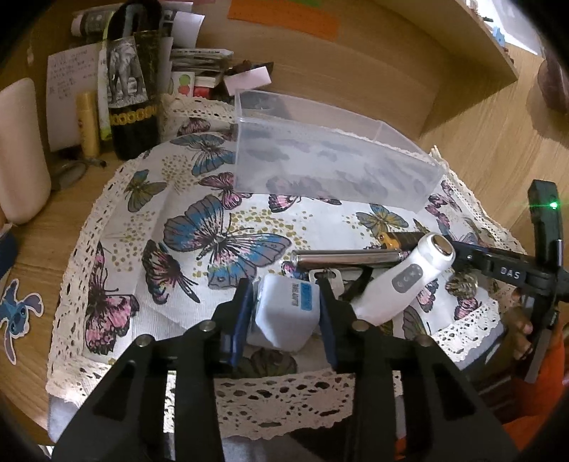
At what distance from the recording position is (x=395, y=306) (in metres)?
0.13

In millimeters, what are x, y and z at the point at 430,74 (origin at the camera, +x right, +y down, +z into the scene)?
(362, -386, 346)

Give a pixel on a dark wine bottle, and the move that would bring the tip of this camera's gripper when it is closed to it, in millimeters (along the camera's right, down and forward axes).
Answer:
[132, 78], offset (-166, -199, 19)

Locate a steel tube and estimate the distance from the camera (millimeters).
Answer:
(349, 257), 163 millimeters

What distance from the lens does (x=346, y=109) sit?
417 mm

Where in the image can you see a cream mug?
(20,153)

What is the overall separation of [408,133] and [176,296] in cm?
60.9

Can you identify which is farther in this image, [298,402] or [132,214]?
[132,214]

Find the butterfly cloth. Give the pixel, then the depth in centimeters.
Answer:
(199, 213), 17.0 centimeters

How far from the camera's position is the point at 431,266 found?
0.16m

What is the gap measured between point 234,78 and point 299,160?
217 millimetres

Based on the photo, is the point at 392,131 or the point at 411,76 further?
the point at 411,76

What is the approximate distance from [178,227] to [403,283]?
0.578 feet

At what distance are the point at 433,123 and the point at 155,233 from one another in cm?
62.2

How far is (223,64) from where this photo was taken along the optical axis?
23.6 cm

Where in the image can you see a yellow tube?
[87,124]

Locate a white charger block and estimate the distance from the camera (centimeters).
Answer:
(286,318), 9.7 centimeters

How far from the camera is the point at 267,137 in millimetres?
163

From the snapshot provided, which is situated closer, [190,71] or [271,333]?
[271,333]

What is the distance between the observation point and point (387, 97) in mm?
401

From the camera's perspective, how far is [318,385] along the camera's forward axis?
3.80 inches

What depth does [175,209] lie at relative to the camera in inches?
6.51

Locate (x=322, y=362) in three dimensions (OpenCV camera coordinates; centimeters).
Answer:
(2.1, 7.6, 10.8)
